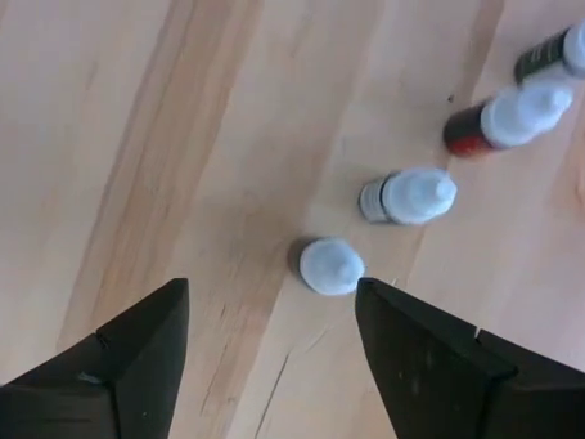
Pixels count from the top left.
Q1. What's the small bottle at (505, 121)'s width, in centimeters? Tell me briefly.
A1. Probably around 1.7 centimeters.

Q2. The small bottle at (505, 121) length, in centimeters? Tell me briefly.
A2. 4.5 centimeters.

